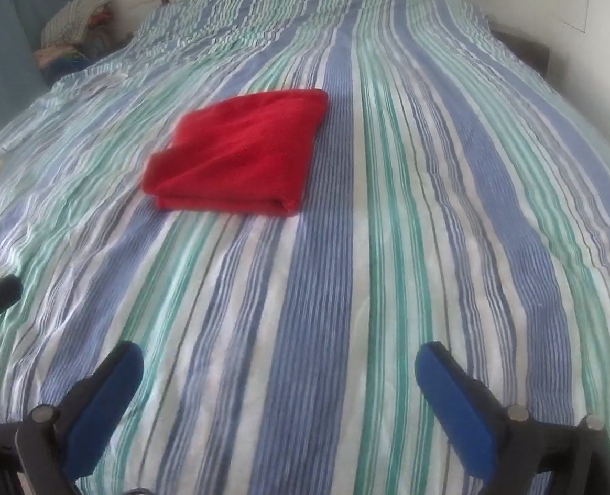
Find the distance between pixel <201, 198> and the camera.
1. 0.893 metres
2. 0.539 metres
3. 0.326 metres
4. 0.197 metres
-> 3.
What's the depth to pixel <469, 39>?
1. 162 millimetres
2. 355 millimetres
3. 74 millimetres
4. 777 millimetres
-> 4.
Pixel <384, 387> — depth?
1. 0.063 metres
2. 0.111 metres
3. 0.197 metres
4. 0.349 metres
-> 3.
